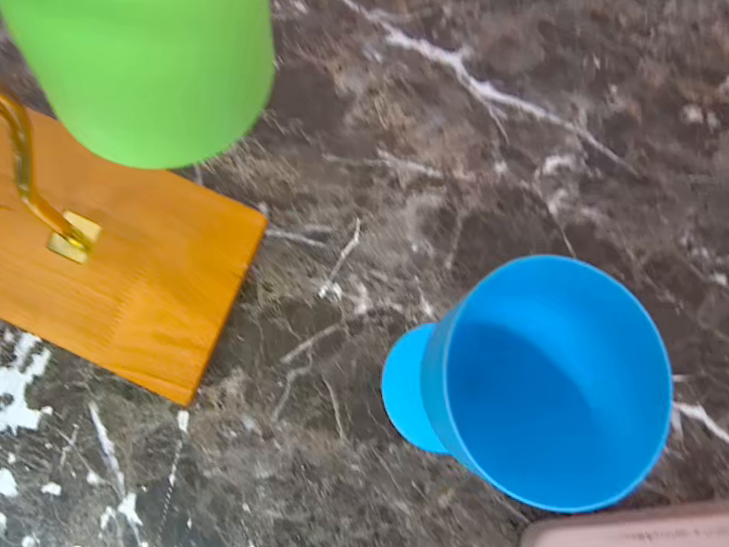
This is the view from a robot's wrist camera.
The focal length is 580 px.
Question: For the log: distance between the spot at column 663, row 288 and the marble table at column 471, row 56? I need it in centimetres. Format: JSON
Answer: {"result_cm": 19.7}

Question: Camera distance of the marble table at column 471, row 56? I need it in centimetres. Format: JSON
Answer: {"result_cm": 42.4}

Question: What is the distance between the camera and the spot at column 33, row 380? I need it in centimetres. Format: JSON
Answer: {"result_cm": 34.7}

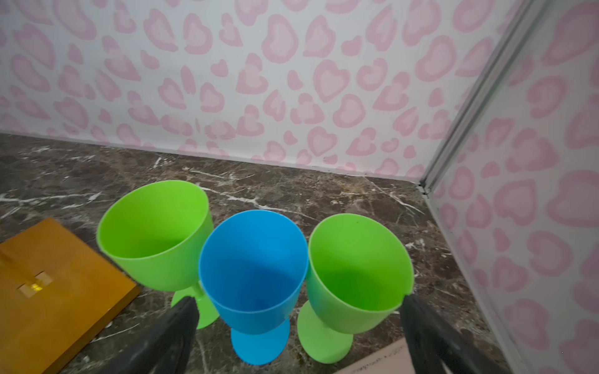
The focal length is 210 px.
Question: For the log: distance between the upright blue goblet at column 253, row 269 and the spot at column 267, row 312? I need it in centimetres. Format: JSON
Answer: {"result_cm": 9.4}

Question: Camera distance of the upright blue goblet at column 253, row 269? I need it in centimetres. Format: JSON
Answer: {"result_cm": 22.6}

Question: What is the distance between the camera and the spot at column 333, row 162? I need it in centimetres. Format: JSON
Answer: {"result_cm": 55.3}

